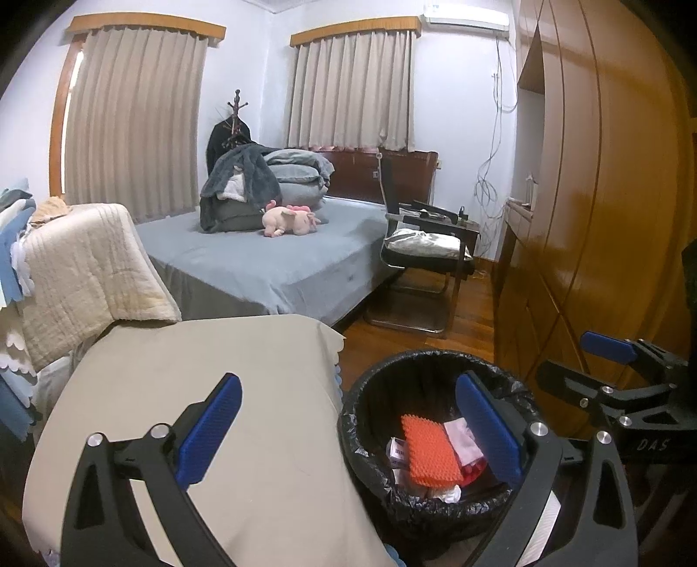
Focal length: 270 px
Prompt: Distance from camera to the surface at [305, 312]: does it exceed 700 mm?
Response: Yes

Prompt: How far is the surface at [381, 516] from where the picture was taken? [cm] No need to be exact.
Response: The camera is 26 cm from the surface at [381, 516].

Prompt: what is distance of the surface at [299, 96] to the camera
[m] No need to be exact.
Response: It's about 2.38 m away.

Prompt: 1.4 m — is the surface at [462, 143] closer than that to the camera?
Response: No

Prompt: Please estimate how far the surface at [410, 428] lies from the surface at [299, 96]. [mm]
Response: ~3264 mm

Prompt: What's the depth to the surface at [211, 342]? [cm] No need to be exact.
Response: It's 50 cm away.

